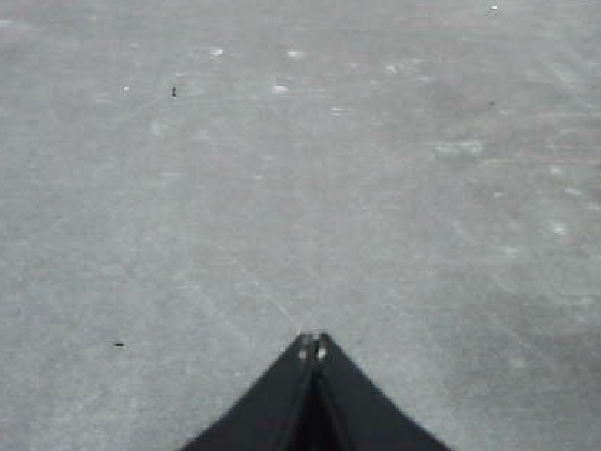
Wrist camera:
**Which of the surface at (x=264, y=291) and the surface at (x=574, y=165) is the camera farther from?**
surface at (x=574, y=165)

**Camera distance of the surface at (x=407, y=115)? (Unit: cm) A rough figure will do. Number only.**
46

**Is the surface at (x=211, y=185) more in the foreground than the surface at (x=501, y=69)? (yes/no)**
Yes.

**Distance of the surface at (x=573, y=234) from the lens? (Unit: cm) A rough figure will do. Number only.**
36

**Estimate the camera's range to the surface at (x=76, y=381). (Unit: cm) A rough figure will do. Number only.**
26

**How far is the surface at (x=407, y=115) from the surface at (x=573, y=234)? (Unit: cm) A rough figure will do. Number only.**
15

